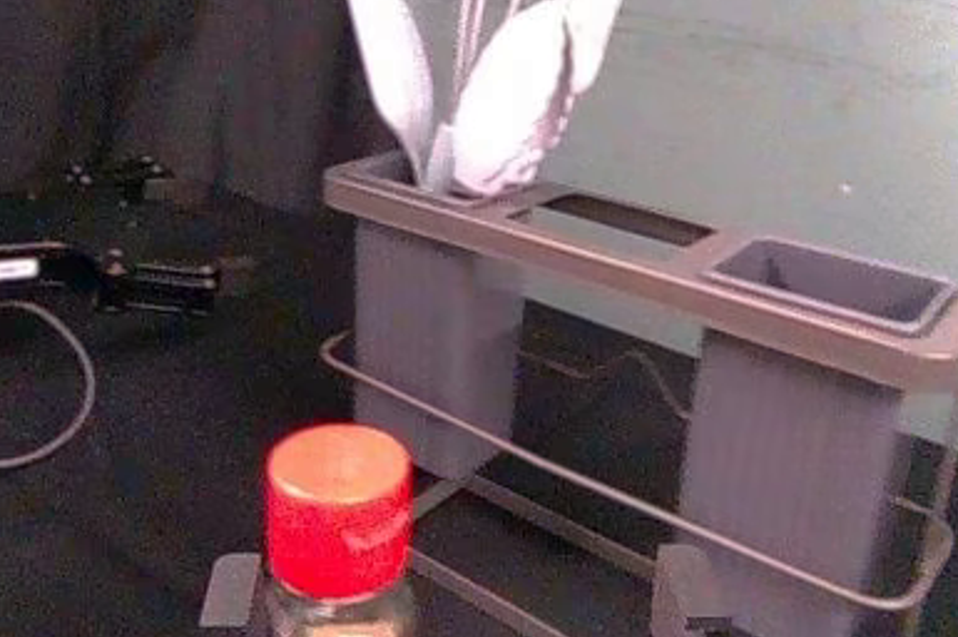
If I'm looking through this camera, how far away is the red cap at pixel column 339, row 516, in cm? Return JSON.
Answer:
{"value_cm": 19.2}
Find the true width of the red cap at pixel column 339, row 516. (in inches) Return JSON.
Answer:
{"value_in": 1.2}
